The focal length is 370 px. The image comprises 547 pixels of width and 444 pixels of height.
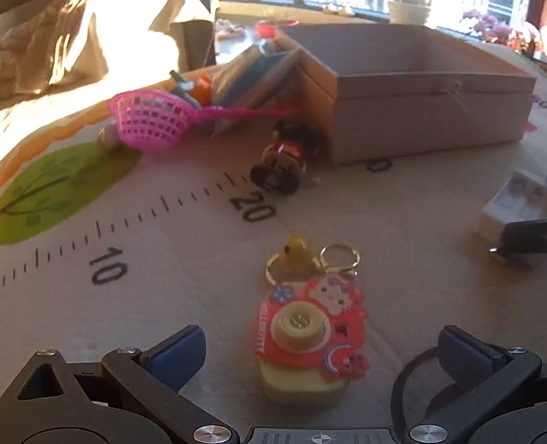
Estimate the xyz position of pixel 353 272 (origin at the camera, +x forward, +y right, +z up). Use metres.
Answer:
(0.188, 0.042, -0.027)

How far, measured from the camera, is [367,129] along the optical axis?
0.246 meters

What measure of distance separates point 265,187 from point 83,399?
0.637ft

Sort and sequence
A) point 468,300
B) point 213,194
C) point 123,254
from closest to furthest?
point 468,300 < point 123,254 < point 213,194

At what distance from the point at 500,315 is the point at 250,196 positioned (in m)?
0.170

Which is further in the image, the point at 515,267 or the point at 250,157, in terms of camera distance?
the point at 250,157

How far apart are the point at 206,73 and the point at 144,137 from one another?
208 mm

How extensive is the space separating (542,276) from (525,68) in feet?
1.386

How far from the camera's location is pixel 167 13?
793 mm

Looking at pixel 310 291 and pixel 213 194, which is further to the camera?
pixel 213 194

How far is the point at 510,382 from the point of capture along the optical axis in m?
0.066

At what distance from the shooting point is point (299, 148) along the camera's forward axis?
24.5cm

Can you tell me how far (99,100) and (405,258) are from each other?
0.848 meters

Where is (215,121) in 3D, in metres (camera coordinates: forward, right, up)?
(0.298, -0.050, 0.084)

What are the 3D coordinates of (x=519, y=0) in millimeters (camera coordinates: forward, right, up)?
(1468, 1356, 1322)

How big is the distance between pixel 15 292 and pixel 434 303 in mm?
250

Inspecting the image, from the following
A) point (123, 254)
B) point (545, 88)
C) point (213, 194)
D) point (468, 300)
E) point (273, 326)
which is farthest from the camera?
point (545, 88)

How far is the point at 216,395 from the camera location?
14.2 cm

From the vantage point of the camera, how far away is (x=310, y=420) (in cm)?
13.0

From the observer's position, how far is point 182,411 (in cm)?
6.8

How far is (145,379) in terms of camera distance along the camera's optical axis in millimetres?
79

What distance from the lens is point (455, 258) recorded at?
188 mm

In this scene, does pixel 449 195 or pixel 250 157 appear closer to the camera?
pixel 449 195
